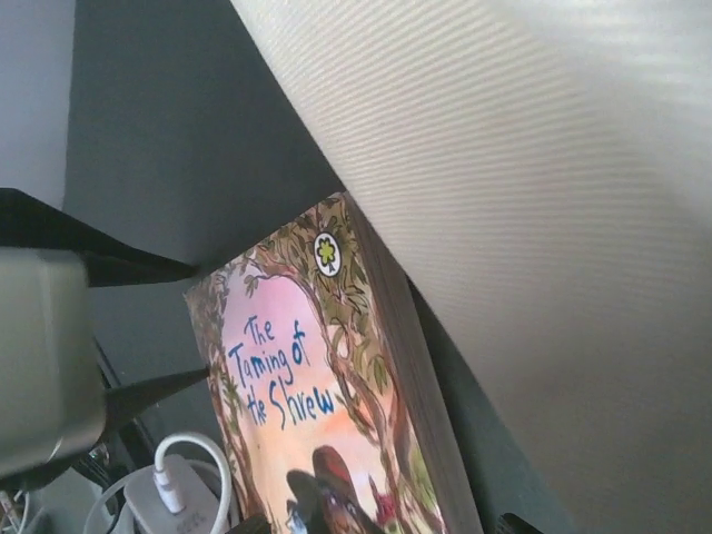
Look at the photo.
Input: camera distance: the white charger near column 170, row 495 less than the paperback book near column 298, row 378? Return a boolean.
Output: False
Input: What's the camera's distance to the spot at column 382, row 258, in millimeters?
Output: 145
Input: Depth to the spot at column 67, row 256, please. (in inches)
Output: 4.2
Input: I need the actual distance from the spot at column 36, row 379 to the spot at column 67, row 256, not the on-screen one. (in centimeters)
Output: 2.7
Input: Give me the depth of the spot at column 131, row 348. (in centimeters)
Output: 30.2
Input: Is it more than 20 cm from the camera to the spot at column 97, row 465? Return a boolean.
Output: True
